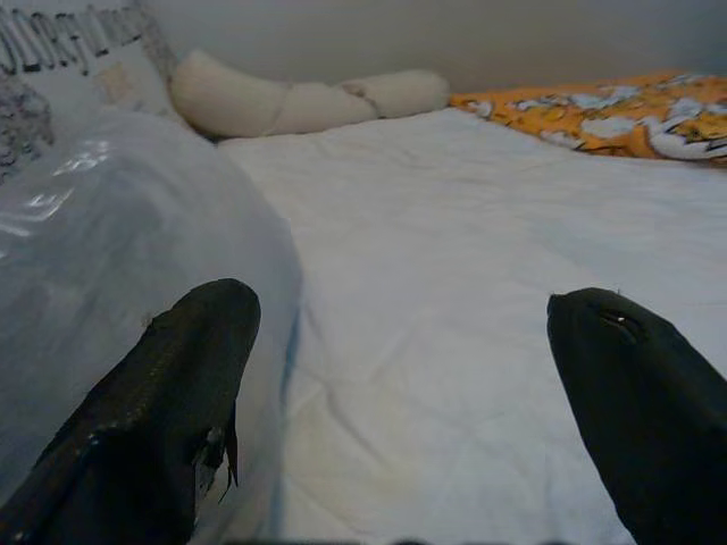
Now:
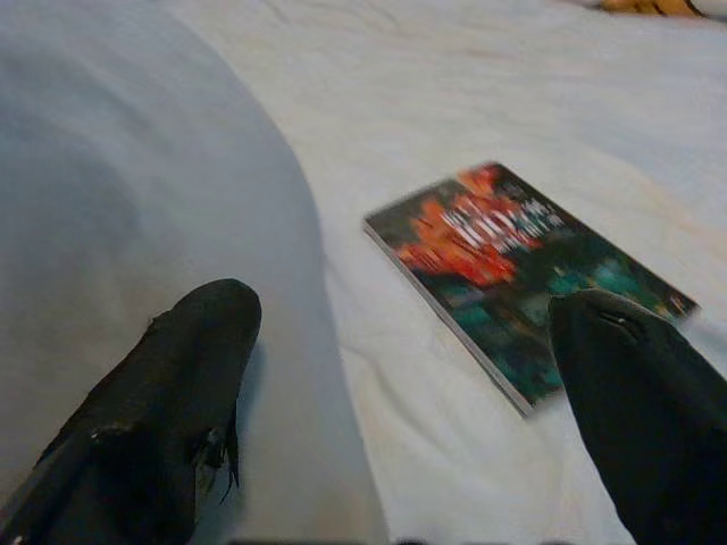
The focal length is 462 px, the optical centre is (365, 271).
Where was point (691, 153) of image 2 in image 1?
[631, 256]
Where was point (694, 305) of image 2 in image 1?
hidden
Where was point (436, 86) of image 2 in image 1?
[431, 203]
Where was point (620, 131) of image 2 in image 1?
[575, 238]
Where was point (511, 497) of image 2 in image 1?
[410, 482]
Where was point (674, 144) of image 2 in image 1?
[618, 249]
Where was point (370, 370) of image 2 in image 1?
[324, 389]
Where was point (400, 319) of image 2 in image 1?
[355, 357]
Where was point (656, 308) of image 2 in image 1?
hidden
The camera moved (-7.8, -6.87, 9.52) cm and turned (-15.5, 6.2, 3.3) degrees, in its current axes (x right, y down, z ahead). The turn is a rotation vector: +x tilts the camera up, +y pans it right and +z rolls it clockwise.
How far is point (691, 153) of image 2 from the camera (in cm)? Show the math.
Same point in image 1: (631, 256)
Lens distortion: small
Corrected for the turn = (631, 256) rotated by (15.5, -6.2, -3.3) degrees = (574, 117)
Disparity in x = 574 - 691 = -117 px
Pixels from centre = 574 - 365 = 209 px
Depth = (focal length * move right - pixels from centre * move ahead) / disparity = (462 * (-7.8) - 209 * 9.52) / (-117) = (-3603.6 - 1989.68) / (-117) = -5593.28 / (-117) = 47.8 cm
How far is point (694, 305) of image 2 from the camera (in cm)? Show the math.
Same point in image 1: hidden, so can't triangulate
Depth ~ 31.4 cm
